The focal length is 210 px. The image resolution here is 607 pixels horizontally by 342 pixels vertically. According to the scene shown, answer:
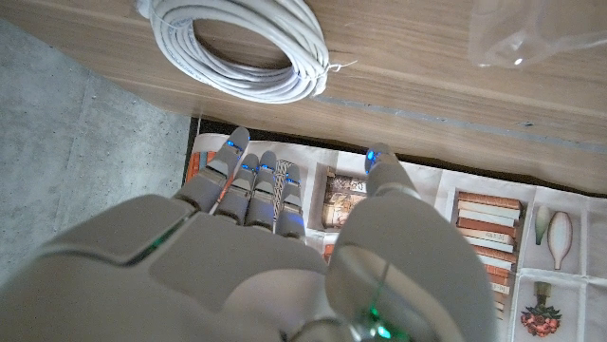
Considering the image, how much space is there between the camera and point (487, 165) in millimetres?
469

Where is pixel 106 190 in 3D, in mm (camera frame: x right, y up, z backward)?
(-401, -28, -437)

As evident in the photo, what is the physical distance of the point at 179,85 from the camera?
347 millimetres

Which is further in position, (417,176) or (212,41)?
(417,176)

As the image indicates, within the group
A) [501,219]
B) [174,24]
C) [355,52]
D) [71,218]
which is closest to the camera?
[174,24]

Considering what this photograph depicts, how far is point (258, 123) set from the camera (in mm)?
488

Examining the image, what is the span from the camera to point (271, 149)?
51.0 cm

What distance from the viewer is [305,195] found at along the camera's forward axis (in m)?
0.491

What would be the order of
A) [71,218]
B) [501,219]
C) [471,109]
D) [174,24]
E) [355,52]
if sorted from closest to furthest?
1. [174,24]
2. [355,52]
3. [471,109]
4. [71,218]
5. [501,219]

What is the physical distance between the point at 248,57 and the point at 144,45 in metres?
0.129

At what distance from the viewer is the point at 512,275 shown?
1.564 feet

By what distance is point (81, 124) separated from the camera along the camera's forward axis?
14.34 inches

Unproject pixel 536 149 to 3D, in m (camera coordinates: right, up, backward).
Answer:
(0.368, 0.038, -0.327)

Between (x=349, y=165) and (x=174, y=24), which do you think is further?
(x=349, y=165)

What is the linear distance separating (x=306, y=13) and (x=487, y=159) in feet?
1.539

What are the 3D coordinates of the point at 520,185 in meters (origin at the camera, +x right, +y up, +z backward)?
(0.499, -0.020, -0.475)

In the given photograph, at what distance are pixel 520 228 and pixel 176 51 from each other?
0.711m

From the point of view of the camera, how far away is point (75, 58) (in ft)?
1.060

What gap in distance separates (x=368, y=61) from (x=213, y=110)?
0.358 m

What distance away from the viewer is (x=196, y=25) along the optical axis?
0.635 feet

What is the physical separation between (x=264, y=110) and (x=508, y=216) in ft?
1.925

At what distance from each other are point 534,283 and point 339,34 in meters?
0.692

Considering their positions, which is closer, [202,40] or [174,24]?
[174,24]
